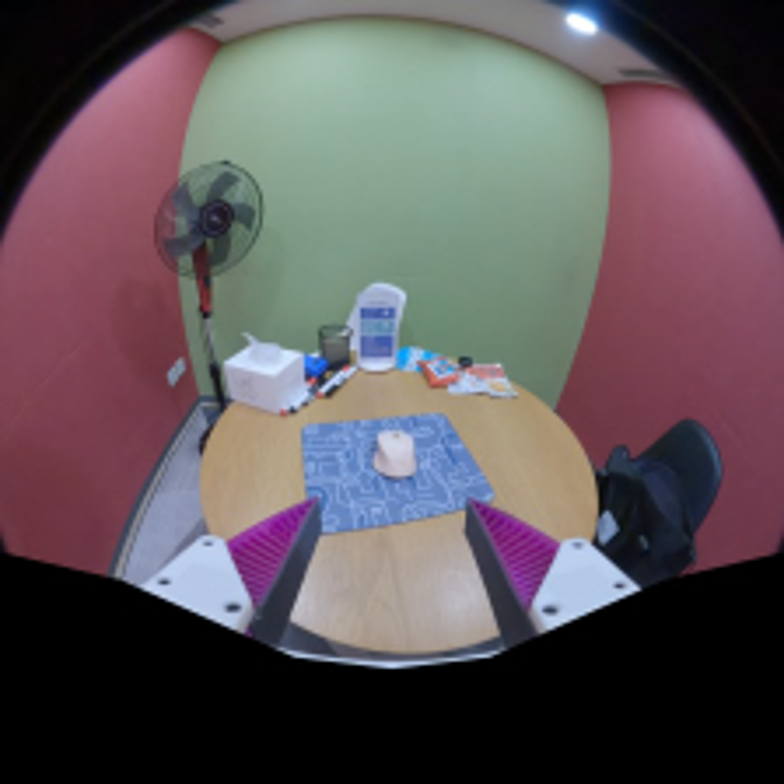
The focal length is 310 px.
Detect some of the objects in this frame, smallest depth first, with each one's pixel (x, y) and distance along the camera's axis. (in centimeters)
blue patterned placemat: [337, 474], 48.9 cm
white tissue box: [278, 383], 58.3 cm
black pedestal fan: [208, 222], 75.9 cm
orange snack packet: [439, 372], 78.0 cm

